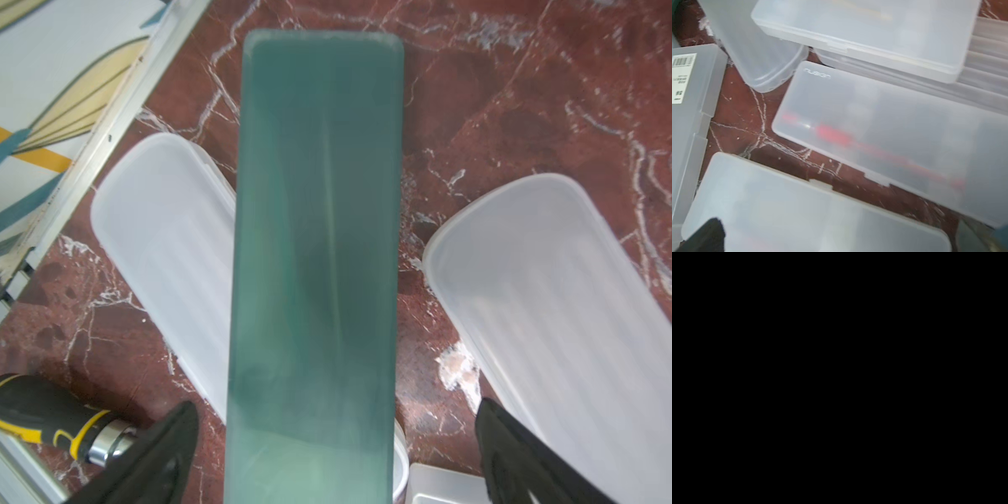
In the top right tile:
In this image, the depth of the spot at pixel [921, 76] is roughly 202 mm.
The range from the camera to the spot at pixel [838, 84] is 218 mm.
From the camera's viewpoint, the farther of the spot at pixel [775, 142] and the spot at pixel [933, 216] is the spot at pixel [775, 142].
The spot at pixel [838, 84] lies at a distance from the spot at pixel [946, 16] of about 99 mm.
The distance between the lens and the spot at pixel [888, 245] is 180 mm.
